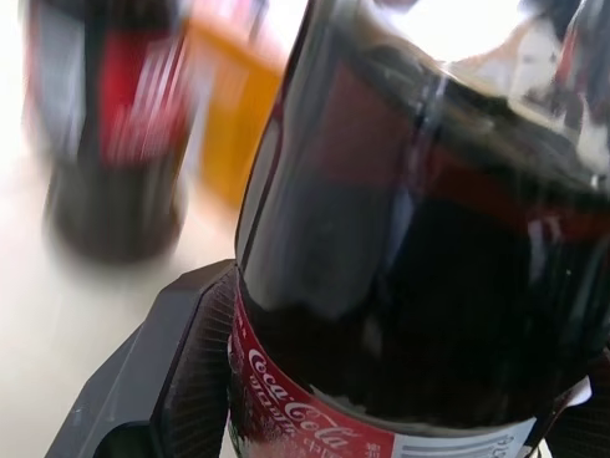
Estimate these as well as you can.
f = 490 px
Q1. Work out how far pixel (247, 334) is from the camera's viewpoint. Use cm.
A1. Approximately 6.6 cm.

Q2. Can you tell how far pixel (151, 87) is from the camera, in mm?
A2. Roughly 163 mm from the viewpoint.

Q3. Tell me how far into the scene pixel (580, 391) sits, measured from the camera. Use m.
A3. Its depth is about 0.065 m.

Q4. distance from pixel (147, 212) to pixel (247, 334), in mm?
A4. Roughly 149 mm in a straight line.

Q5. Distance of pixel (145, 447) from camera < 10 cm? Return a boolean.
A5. True

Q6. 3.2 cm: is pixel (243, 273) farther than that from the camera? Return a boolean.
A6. True

